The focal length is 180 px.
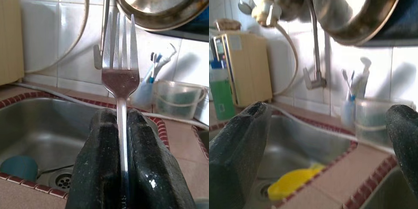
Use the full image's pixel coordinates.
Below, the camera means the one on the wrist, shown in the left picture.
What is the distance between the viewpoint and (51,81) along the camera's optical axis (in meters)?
0.631

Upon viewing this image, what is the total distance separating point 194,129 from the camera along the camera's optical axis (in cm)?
42.3

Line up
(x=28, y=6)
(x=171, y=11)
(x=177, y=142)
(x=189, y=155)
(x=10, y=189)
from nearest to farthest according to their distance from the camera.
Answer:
(x=10, y=189), (x=189, y=155), (x=177, y=142), (x=171, y=11), (x=28, y=6)

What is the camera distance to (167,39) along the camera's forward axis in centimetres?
50.4

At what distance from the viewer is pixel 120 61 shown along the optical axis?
123 millimetres

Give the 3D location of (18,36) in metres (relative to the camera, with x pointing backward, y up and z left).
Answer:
(-0.561, 0.221, 0.276)

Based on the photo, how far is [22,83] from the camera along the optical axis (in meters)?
0.595

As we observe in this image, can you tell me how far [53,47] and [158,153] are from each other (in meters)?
0.601

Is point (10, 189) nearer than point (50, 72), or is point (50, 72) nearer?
point (10, 189)

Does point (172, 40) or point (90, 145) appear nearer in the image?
point (90, 145)

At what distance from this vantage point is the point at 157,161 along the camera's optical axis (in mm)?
58

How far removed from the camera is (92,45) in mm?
559

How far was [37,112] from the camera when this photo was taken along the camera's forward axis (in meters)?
0.543

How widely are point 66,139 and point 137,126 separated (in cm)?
52.2

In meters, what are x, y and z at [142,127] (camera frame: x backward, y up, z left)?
(-0.074, -0.010, -0.016)

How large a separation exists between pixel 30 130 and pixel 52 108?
0.096 meters

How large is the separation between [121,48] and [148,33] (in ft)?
1.411
